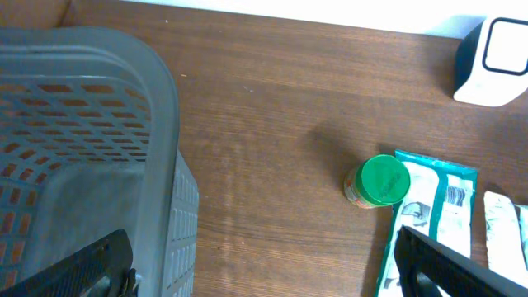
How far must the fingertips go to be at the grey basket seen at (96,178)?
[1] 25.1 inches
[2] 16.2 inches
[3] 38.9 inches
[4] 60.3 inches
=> 2
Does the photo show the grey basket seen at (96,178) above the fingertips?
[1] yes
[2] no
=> 1
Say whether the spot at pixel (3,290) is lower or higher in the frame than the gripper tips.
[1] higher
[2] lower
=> 2
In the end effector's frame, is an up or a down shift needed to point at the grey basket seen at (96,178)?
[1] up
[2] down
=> 2
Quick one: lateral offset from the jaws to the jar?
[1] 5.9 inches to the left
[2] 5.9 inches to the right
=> 2
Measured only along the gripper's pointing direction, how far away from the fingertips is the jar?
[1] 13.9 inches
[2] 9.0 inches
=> 2
